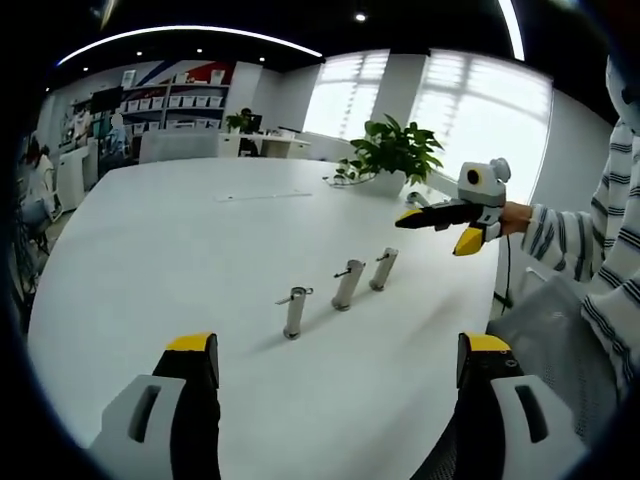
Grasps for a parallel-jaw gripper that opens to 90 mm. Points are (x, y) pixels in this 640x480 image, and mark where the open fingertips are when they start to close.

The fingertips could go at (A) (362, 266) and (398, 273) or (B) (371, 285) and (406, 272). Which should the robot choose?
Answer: A

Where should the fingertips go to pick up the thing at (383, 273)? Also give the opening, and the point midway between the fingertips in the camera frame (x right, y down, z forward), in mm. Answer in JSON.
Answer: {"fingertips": [[371, 256], [396, 281]], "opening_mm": 60, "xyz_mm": [73, 34, 303]}

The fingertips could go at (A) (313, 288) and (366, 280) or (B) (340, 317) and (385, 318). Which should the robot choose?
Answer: A

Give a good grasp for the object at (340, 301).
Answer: [[332, 276], [361, 295]]

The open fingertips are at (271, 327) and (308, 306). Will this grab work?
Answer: Yes

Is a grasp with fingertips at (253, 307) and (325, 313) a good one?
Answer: Yes

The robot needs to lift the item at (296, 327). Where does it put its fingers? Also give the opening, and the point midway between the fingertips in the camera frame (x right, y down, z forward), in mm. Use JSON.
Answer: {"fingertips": [[253, 312], [324, 312]], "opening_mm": 69, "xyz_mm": [-42, 65, 191]}

